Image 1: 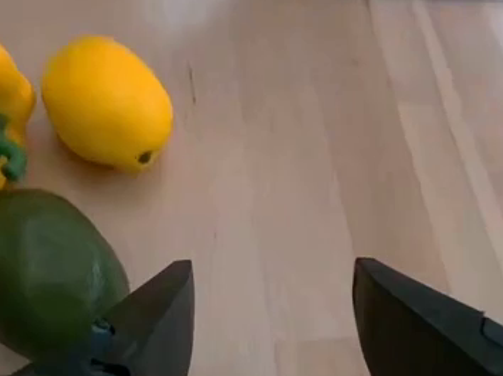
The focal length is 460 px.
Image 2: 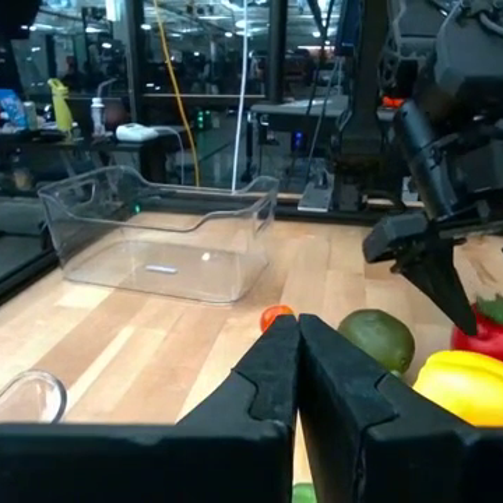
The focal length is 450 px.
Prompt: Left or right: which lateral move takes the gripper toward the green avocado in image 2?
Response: right

